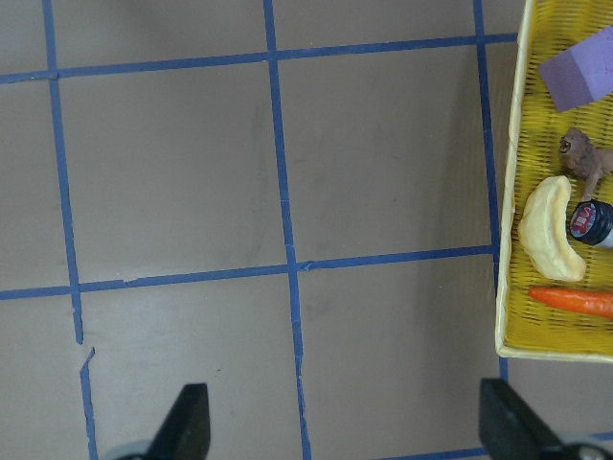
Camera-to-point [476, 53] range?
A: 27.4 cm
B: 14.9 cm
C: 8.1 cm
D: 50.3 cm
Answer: D
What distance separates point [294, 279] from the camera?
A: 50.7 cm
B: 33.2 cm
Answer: A
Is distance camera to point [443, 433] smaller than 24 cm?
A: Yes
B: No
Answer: B
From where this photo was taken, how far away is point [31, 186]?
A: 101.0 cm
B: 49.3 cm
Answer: B
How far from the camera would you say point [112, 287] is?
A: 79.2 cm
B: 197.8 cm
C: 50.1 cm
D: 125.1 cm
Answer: C
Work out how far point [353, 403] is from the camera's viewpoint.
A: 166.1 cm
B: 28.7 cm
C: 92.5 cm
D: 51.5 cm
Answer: D
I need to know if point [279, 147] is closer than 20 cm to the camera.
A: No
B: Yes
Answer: A
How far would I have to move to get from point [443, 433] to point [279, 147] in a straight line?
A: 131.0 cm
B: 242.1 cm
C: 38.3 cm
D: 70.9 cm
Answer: C
